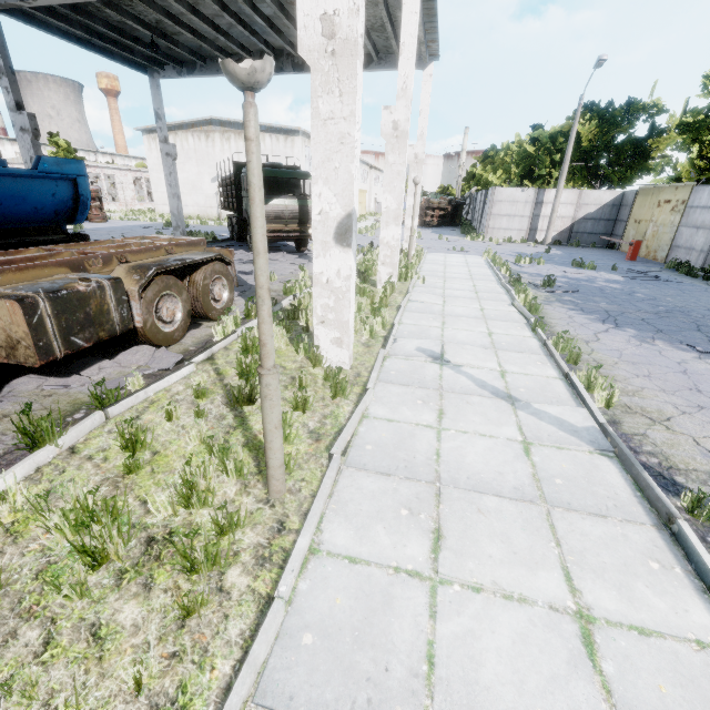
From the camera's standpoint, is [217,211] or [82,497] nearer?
[82,497]

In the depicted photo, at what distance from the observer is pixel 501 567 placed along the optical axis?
9.06 ft

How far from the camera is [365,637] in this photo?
7.55ft

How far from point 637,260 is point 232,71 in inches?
971

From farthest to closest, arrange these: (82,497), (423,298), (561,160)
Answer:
(561,160) → (423,298) → (82,497)

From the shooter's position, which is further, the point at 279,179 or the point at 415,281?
the point at 279,179

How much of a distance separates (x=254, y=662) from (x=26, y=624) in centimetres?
158

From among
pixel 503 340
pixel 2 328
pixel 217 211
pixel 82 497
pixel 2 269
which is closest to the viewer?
pixel 82 497

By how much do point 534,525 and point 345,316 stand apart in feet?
11.9

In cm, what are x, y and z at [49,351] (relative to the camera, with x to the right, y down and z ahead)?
(-362, -5, 421)

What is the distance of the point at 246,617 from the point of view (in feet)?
7.83

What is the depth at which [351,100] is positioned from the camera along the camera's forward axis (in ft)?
14.4

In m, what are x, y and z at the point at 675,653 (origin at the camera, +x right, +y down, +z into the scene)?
(2.05, 1.92, 2.28)

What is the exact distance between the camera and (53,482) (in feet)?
11.2

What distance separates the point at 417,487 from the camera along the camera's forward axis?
11.6 feet

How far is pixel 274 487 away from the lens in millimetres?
3287

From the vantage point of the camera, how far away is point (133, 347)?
6230mm

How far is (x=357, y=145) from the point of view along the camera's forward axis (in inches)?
185

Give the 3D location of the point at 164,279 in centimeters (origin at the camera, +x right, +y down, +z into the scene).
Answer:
(-330, -132, 616)

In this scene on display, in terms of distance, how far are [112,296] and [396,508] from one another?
466cm

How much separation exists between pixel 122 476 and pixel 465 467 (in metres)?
3.50

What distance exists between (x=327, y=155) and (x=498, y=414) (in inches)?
163

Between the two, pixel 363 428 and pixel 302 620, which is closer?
pixel 302 620
